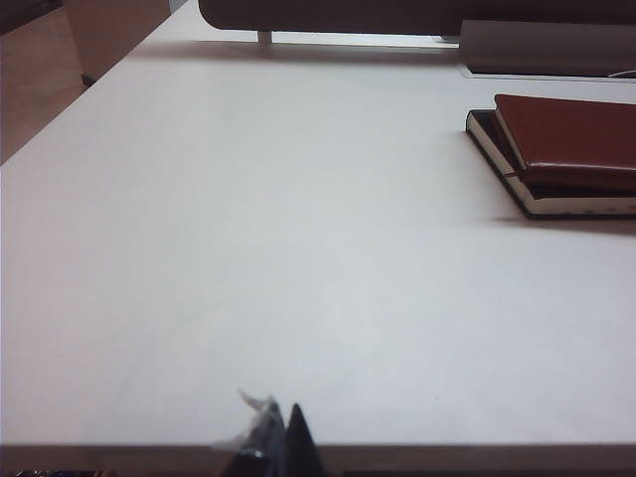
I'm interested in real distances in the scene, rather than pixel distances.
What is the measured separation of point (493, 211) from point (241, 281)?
8.57 inches

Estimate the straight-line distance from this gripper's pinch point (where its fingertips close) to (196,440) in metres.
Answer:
0.14

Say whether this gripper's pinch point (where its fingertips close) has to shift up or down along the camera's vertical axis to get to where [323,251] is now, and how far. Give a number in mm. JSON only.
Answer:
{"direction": "up", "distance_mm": 29}

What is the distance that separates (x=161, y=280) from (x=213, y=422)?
11.4cm

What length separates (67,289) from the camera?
293mm

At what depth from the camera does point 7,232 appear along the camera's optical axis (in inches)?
13.28

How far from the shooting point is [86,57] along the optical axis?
257.1 centimetres

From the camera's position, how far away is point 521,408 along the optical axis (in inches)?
9.24

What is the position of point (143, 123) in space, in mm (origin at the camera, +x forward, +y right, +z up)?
(494, -199, 127)

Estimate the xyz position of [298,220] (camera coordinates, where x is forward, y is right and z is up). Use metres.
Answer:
(0.361, -0.022, 0.016)

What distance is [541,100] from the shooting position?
46.1cm

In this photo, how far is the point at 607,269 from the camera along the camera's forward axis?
0.33m

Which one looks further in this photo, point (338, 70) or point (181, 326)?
point (338, 70)

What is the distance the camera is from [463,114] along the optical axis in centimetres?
54.2

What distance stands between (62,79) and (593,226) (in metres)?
3.17

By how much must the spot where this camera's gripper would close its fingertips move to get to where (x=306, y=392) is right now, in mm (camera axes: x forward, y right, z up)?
(144, -1, -43)

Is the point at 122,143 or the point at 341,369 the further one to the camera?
the point at 122,143

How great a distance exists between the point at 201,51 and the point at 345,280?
556mm

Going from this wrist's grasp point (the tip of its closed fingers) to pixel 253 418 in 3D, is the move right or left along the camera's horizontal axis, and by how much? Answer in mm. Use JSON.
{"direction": "left", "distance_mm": 27}

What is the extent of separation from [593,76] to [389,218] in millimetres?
528

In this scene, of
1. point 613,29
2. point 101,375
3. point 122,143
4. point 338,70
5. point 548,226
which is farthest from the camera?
point 613,29

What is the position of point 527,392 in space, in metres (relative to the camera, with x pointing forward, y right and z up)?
(0.243, 0.107, -0.082)

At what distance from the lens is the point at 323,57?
0.71m

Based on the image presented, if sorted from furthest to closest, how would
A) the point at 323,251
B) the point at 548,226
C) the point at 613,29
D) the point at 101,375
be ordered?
the point at 613,29, the point at 548,226, the point at 323,251, the point at 101,375

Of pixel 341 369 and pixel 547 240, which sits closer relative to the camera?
pixel 341 369

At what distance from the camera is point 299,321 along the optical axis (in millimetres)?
277

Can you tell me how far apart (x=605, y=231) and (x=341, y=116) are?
0.977ft
